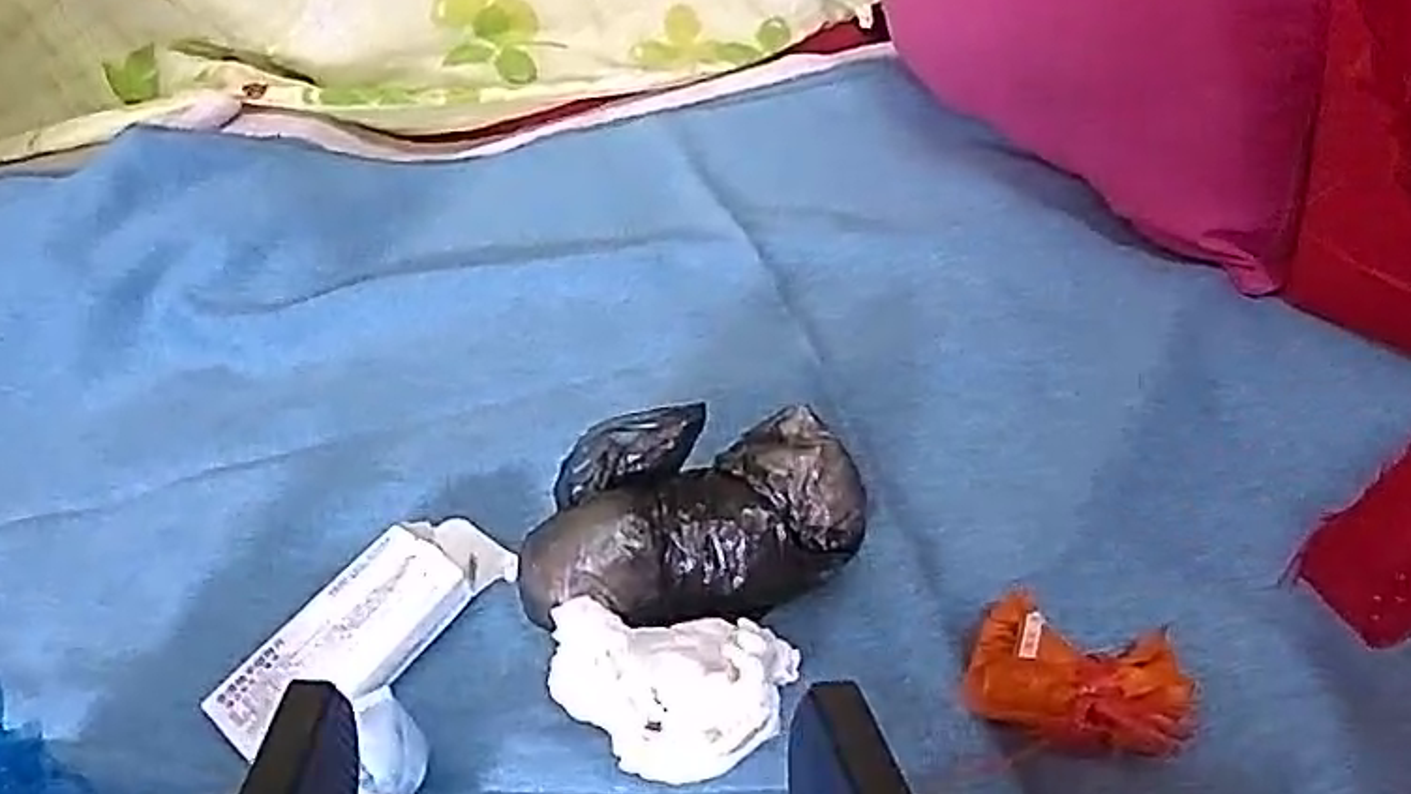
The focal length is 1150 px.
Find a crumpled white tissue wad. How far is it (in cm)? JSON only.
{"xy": [668, 678], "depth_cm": 32.6}
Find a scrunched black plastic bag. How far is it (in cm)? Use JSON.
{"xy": [695, 524], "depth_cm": 36.4}
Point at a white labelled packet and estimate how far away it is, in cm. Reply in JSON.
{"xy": [340, 620], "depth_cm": 40.6}
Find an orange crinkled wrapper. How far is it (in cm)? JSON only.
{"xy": [1079, 678], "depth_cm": 31.1}
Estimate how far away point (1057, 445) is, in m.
0.413
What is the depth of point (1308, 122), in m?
0.413
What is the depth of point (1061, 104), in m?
0.527
